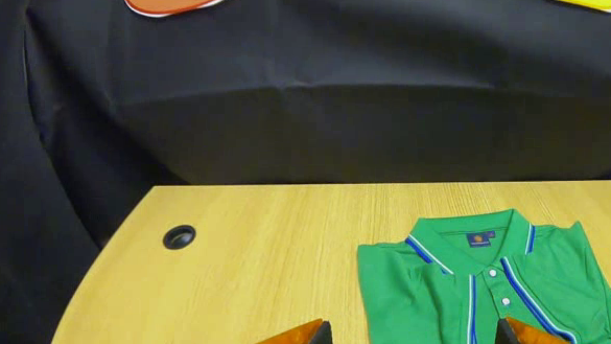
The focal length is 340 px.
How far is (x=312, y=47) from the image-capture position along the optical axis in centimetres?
41.8

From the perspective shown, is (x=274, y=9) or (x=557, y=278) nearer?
(x=557, y=278)

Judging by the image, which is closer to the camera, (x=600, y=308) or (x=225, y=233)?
(x=600, y=308)

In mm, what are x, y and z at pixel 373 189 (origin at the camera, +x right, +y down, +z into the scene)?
(103, 31, 501)

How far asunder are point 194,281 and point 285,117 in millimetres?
276

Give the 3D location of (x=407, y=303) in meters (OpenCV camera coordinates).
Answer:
(0.091, 0.143, 0.285)

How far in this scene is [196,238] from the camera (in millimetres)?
450

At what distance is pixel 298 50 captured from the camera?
424 mm

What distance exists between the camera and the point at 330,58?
420 mm

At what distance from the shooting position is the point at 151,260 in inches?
16.39

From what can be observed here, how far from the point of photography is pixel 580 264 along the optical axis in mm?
269

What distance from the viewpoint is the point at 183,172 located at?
575 mm

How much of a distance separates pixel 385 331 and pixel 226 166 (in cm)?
39.1

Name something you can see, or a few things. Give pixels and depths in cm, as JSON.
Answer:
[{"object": "table", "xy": [257, 253], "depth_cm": 40.6}, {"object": "black cloth wall", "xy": [404, 95], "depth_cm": 42.5}]

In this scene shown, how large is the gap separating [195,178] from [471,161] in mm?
464

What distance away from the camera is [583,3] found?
282mm

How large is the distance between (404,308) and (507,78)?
358mm

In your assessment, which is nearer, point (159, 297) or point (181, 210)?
point (159, 297)
